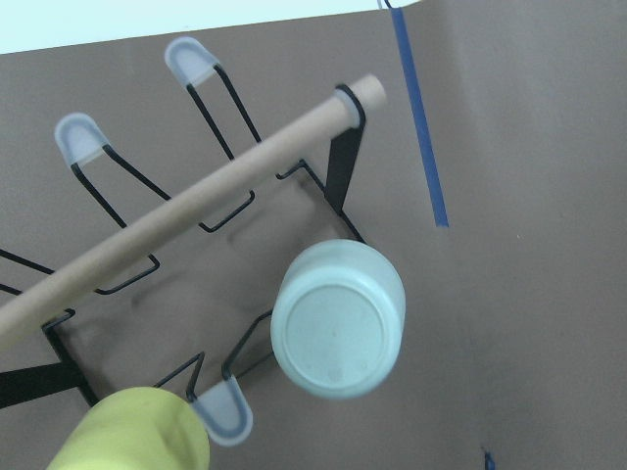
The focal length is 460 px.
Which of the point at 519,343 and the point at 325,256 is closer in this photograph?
the point at 325,256

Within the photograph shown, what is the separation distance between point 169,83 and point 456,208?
0.848ft

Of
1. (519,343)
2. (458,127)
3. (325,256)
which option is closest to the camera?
(325,256)

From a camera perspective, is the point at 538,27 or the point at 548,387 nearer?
the point at 548,387

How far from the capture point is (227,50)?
15.32 inches

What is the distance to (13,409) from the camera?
1.082 ft

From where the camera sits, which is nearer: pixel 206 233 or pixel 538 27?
pixel 206 233

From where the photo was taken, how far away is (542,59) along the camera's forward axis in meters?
0.397

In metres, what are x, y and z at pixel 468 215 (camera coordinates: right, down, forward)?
(0.126, -0.018, 0.370)

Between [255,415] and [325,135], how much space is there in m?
0.233

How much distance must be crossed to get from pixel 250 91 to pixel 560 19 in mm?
284

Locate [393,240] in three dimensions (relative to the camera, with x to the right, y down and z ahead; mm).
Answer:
(63, 2, 364)

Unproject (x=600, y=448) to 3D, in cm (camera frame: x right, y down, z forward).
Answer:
(21.6, 16.0, 34.2)

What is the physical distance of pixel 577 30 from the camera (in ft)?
1.322

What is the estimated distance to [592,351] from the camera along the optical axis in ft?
1.163

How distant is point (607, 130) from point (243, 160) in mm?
350

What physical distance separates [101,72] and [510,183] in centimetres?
35.3

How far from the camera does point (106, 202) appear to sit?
14.25 inches

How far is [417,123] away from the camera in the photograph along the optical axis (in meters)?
0.383

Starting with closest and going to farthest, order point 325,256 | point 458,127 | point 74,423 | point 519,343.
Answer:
point 325,256 → point 74,423 → point 519,343 → point 458,127

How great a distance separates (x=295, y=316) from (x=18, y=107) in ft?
1.069

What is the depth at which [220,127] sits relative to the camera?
37.6 cm

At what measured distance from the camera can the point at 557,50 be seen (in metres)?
0.399
